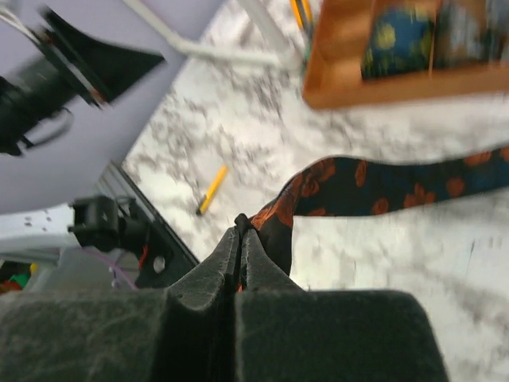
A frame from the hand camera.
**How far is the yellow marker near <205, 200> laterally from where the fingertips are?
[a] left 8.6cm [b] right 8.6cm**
a

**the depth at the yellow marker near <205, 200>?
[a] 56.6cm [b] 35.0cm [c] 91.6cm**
a

